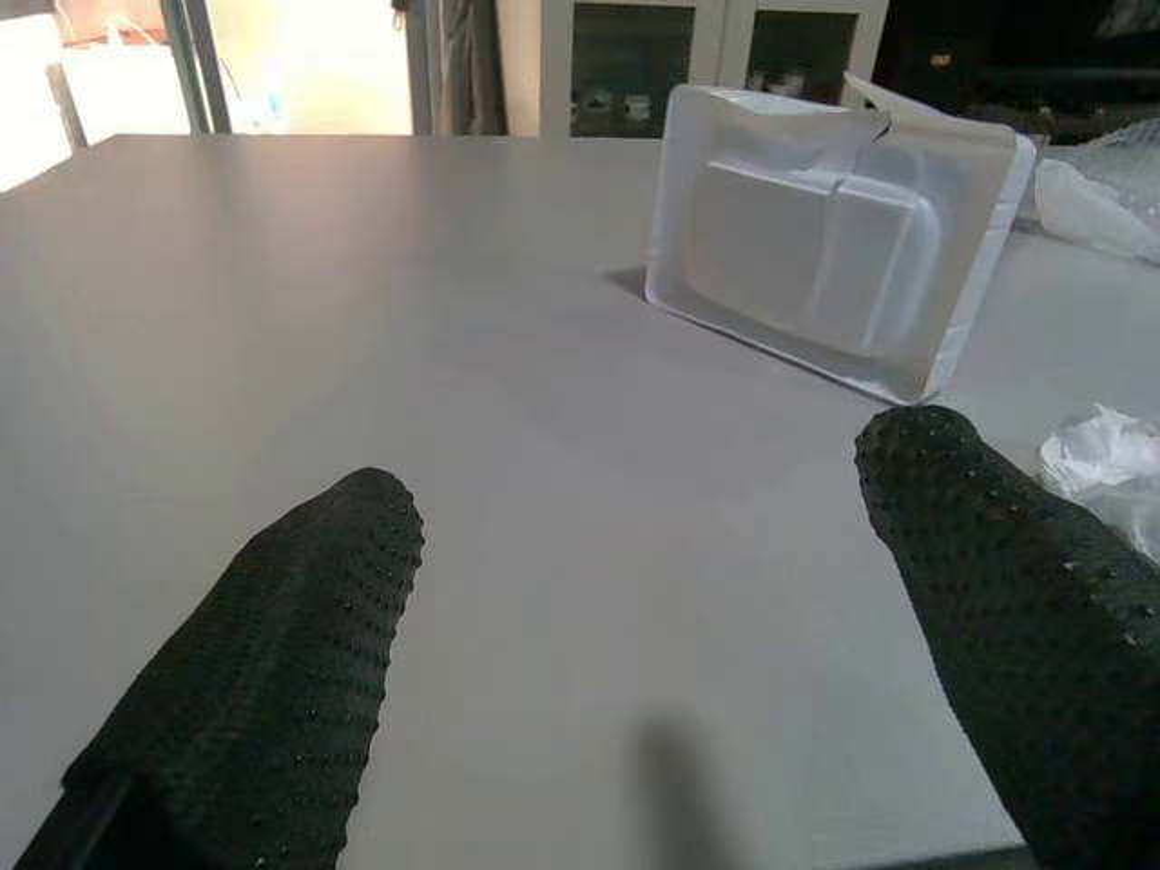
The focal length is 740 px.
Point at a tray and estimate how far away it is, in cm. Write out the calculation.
Pixel: (825, 236)
Opposite edges: (658, 168), (990, 279)
Size in the image = √((990 − 658)² + (279 − 168)²) = 350 px
Physical size ≈ 14.4 cm
Depth = focal length × physical size ÷ size in the image = 740 × 14.4 ÷ 350 = 30.4 cm
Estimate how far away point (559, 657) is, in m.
0.171
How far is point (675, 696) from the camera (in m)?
0.164
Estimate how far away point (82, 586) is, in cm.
18.3
